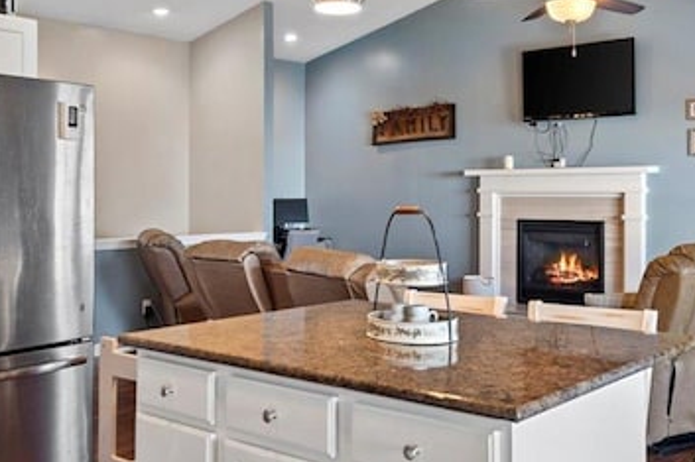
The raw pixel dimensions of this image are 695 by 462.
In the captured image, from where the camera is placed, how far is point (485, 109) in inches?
310

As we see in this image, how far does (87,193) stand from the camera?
3.42 m

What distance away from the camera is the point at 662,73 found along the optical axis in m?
6.67

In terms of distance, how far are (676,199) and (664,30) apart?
1446mm

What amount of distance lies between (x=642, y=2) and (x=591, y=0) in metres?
1.72

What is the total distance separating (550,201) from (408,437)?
6042mm

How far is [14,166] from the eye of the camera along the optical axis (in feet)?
10.5

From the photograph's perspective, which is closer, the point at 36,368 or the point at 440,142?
the point at 36,368

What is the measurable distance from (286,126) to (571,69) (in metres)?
3.54

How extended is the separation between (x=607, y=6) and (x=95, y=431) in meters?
4.31

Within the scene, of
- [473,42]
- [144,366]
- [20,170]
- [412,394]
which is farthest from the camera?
[473,42]

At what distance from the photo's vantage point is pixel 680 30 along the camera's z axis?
654cm

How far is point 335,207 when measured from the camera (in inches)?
363

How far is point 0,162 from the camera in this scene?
316 centimetres

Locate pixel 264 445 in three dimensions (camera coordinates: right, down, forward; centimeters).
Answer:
(-18, 49, 187)

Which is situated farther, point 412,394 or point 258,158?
point 258,158

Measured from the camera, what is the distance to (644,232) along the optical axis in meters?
6.71

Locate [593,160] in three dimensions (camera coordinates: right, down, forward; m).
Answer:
(2.23, -0.64, 7.16)

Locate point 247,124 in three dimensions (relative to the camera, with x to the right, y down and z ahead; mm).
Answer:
(-937, -1008, 7724)

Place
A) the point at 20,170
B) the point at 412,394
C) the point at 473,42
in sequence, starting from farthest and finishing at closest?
the point at 473,42, the point at 20,170, the point at 412,394

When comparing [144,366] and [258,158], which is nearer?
[144,366]

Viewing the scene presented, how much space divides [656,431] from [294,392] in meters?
2.41

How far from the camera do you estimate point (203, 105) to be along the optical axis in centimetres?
827
